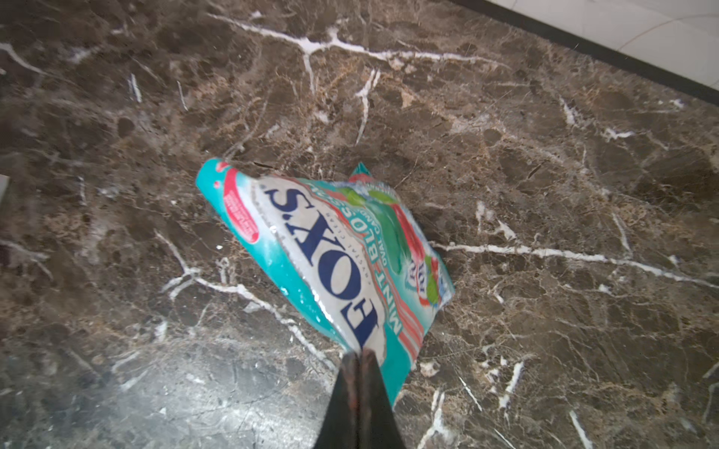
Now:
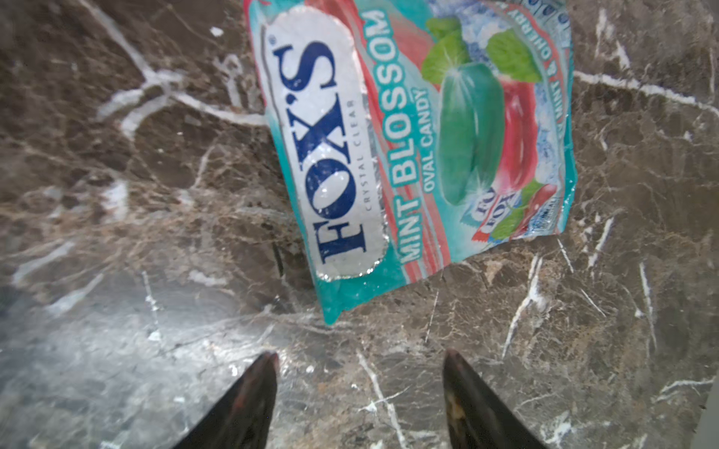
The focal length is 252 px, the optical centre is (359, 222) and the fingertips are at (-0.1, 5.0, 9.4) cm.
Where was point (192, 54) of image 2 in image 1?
[206, 258]
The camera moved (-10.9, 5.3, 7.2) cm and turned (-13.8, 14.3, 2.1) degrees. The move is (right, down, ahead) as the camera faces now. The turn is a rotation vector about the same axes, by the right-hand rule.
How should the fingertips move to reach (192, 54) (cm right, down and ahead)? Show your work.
Same point in image 1: (206, 258)
Lens distortion: small, but non-square pixels can throw off triangulation
Depth by eye ≈ 10.5 cm
Right of the camera ≈ -7.0 cm
Down from the camera ≈ -6.6 cm
Offset = (right, down, depth) - fingertips = (-7.0, -6.6, 10.5) - (-0.1, 5.0, 9.4) = (-6.9, -11.6, 1.1) cm
If I closed now, would that point be between the fingertips? no
